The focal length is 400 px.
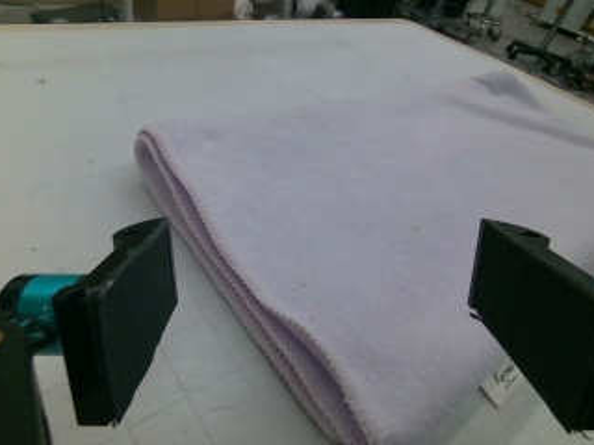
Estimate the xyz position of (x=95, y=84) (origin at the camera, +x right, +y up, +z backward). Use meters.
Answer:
(-0.141, 0.097, -0.276)

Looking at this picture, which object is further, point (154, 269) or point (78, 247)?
point (78, 247)

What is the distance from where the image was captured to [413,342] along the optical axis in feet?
0.547

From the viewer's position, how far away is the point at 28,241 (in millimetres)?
166

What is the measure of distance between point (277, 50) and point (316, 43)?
0.065 m

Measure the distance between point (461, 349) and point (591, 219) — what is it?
6.74 inches

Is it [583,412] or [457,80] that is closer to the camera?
[583,412]

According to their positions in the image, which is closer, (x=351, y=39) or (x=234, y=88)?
(x=234, y=88)

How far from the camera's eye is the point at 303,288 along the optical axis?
0.179m

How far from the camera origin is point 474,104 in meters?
0.392

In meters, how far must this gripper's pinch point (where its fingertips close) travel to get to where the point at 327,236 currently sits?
0.096

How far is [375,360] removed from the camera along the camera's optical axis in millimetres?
155

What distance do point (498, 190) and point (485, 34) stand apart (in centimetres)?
368.0

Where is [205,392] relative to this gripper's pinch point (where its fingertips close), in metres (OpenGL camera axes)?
(-0.037, -0.050, -0.022)

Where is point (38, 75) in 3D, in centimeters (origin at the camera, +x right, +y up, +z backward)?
(-17.9, 10.2, -27.0)

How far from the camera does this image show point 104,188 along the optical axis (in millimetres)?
200

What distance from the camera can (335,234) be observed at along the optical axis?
0.693ft

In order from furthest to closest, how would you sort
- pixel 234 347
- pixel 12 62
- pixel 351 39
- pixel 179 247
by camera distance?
pixel 351 39, pixel 12 62, pixel 179 247, pixel 234 347

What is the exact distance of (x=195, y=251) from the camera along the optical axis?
178mm

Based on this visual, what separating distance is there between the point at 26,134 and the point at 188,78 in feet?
0.428

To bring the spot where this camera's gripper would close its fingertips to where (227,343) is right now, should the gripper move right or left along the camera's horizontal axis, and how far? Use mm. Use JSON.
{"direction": "left", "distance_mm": 32}

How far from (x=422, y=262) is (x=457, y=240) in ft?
0.114

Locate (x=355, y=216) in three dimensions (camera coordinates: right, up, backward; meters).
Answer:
(0.032, 0.004, -0.227)

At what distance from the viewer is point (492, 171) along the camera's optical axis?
0.985ft

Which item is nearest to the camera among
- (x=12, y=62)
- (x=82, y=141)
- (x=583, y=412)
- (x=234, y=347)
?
(x=583, y=412)

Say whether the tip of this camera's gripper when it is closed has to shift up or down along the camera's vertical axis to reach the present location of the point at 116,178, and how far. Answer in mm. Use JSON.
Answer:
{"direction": "up", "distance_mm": 30}

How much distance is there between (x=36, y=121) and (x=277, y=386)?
207 millimetres
